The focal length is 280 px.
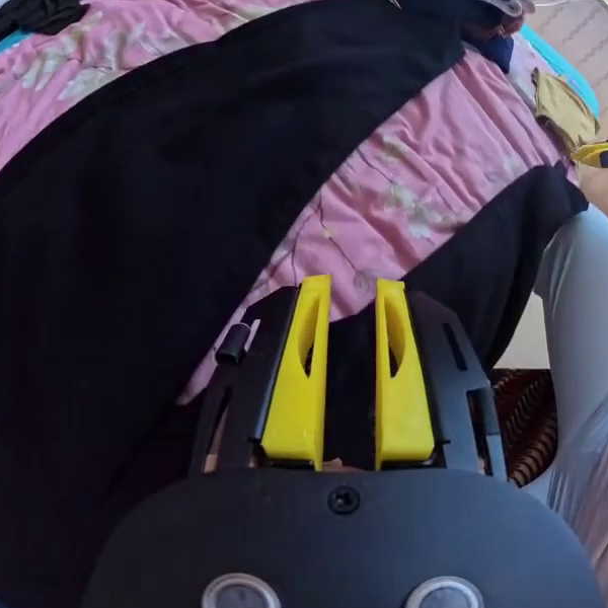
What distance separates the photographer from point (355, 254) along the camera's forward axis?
9.54 inches

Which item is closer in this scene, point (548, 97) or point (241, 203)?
point (241, 203)

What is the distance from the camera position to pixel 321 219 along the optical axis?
0.245 metres

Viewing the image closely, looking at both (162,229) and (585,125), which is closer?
(162,229)

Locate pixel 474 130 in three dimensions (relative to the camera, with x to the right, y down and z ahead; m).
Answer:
(0.225, -0.236, 0.294)

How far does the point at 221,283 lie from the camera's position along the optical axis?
0.217 meters

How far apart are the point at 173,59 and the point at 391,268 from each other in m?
0.356

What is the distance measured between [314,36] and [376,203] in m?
0.272

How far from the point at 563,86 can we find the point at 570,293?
57.7 cm

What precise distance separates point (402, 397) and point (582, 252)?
0.495m

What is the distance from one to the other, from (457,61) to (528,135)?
0.572ft

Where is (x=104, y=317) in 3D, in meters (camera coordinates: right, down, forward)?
(-0.151, 0.013, 0.190)

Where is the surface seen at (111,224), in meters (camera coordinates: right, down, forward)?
(-0.159, -0.059, 0.202)

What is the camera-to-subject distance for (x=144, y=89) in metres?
0.234

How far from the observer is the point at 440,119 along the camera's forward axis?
0.942ft

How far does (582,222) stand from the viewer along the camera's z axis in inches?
12.85

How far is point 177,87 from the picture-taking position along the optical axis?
242 millimetres

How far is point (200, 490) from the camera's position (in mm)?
53

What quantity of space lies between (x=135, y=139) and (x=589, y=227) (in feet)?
2.160

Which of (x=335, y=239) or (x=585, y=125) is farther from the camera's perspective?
(x=585, y=125)

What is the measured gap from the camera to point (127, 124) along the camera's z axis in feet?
0.727
